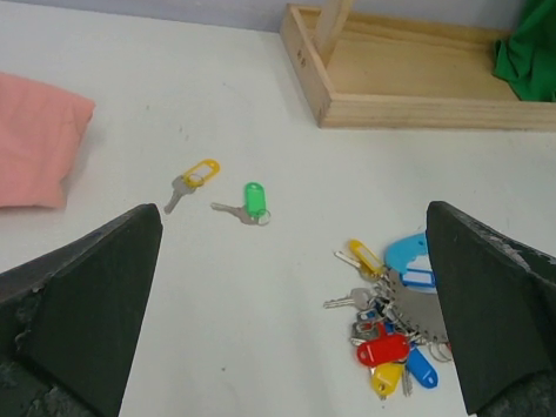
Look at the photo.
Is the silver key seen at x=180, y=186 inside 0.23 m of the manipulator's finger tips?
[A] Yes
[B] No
[B]
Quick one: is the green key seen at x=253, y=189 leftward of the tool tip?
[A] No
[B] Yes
[B]
